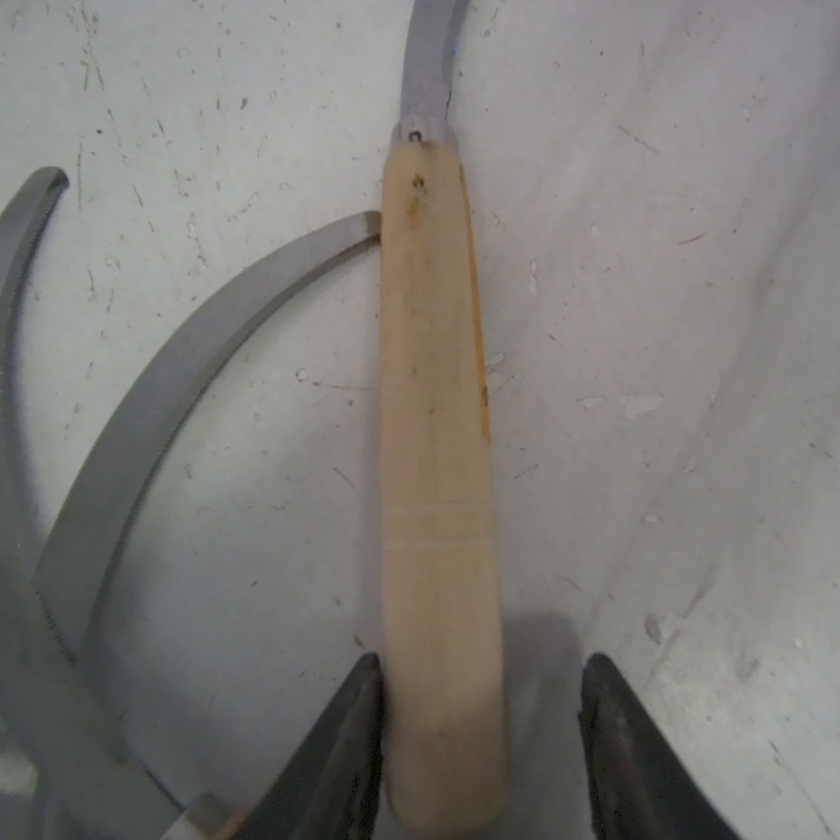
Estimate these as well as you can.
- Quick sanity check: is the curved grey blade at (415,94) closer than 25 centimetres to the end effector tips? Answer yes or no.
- Yes
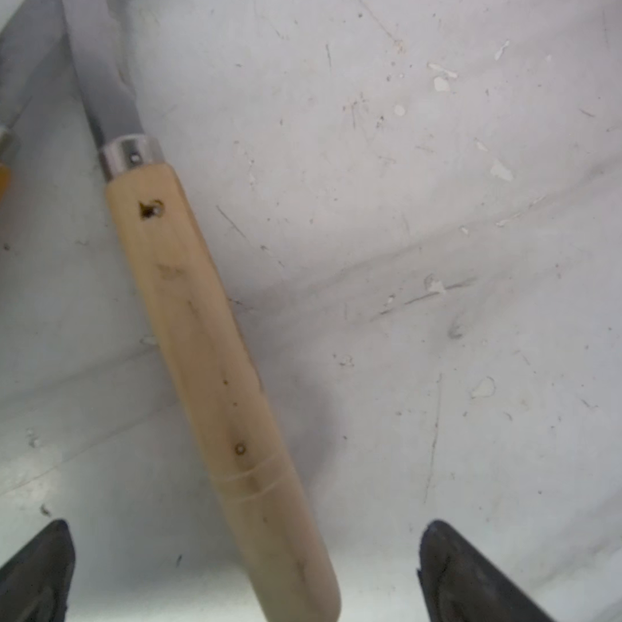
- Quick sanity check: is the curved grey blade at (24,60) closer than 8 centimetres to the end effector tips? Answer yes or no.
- No
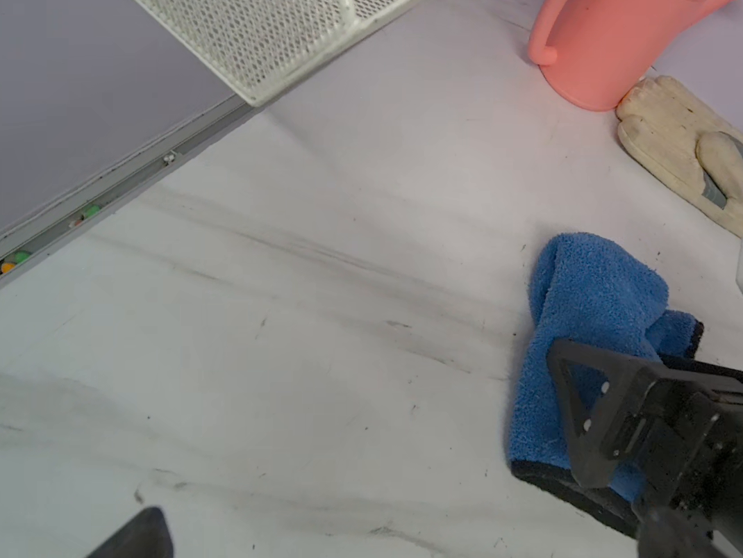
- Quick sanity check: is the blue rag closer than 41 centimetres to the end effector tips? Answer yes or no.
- Yes
